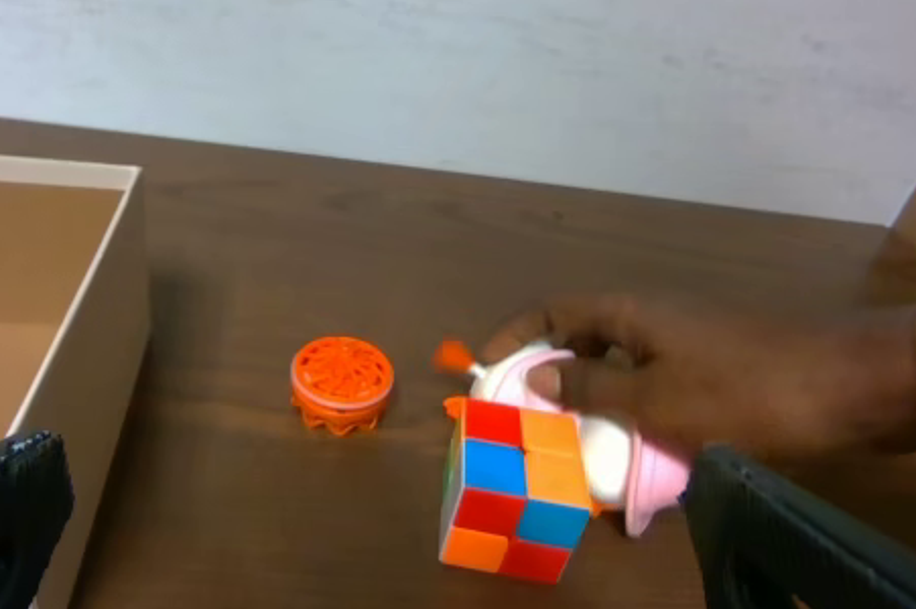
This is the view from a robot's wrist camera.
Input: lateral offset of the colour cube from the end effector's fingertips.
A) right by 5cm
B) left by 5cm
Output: A) right by 5cm
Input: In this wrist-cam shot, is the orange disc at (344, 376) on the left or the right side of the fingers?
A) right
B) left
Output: B) left
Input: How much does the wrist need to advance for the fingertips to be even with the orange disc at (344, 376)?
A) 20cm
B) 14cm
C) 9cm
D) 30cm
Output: A) 20cm
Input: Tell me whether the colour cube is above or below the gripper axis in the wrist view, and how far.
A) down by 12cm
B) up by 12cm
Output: A) down by 12cm
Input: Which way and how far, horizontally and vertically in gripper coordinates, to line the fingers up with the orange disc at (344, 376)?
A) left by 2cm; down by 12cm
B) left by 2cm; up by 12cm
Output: A) left by 2cm; down by 12cm
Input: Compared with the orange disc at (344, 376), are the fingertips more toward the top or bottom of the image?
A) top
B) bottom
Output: B) bottom
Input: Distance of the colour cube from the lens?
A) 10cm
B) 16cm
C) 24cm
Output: C) 24cm
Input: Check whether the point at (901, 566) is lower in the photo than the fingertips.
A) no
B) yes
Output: B) yes
